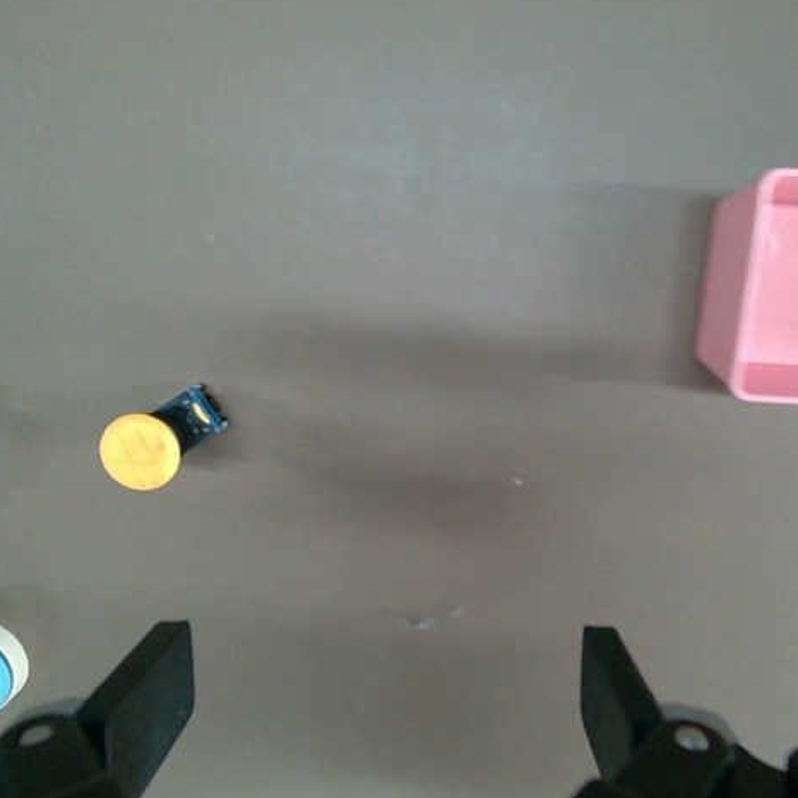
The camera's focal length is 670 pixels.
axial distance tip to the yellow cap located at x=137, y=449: 16.1 centimetres.
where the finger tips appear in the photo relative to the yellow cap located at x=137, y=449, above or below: Below.
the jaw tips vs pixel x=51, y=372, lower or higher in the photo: Lower.
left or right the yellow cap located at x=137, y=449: Left.
